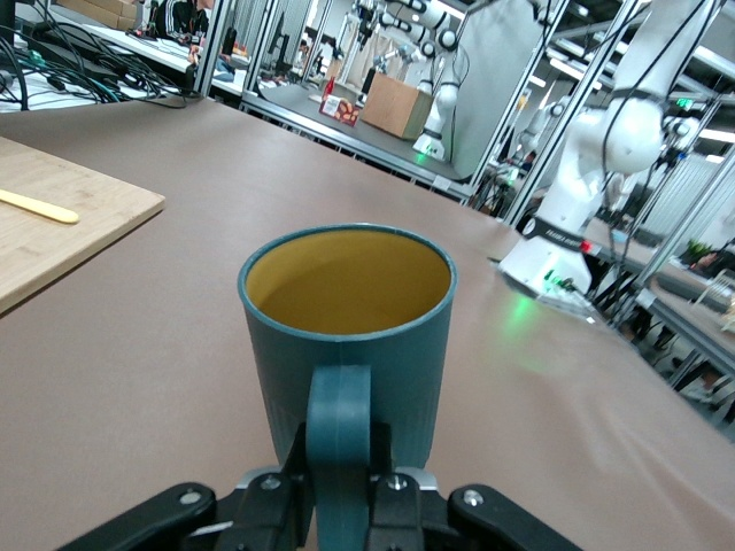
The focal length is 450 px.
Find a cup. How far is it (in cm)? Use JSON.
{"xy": [348, 303], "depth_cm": 20.5}
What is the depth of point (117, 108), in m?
0.96
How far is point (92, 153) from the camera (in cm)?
67.8
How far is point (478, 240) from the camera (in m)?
1.21
